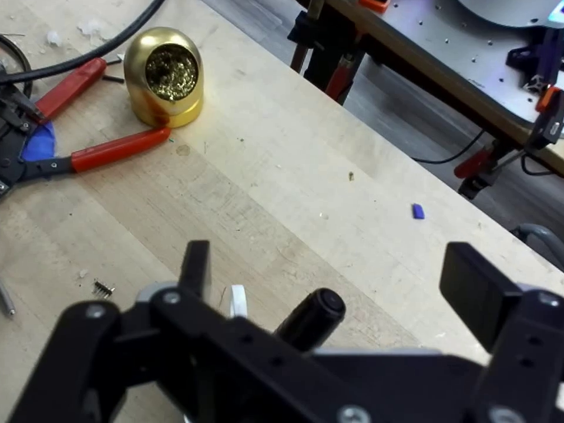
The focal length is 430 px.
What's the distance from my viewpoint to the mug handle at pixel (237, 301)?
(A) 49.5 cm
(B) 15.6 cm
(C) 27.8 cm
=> (C)
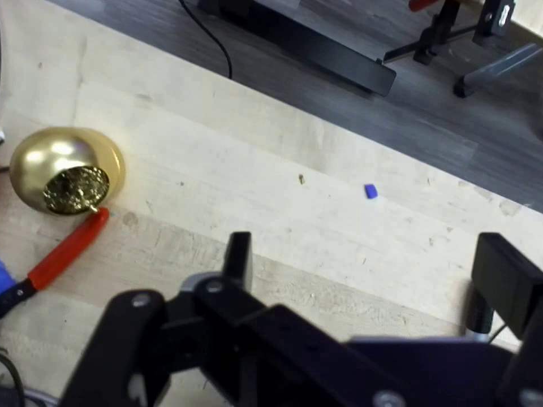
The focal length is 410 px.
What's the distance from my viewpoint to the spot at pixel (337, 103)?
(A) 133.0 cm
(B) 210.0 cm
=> (A)
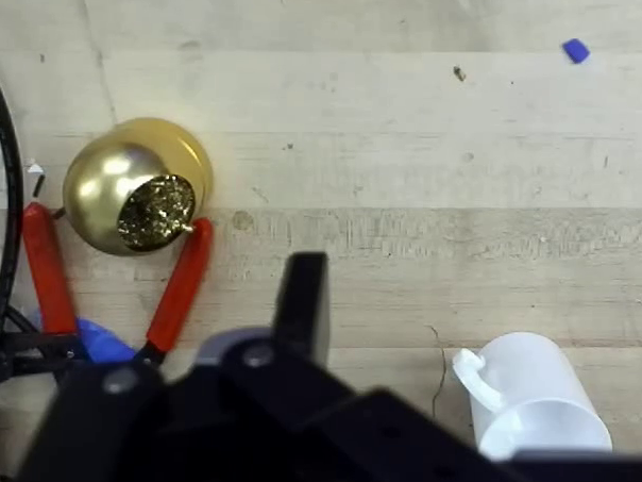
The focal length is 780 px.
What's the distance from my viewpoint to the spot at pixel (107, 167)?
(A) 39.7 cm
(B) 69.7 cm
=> (A)
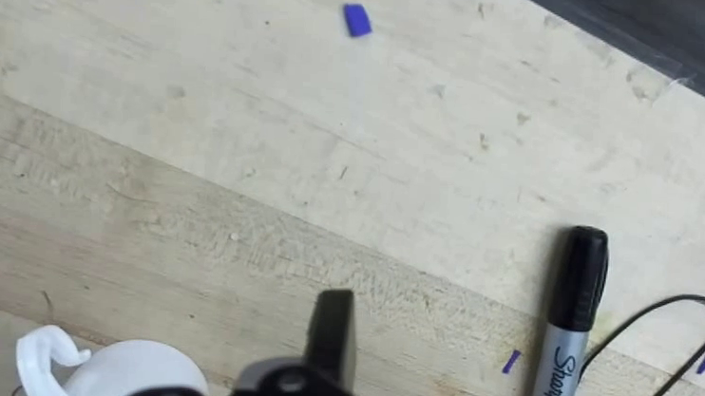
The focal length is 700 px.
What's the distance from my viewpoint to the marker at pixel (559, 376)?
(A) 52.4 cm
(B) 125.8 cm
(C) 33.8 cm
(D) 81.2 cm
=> (C)
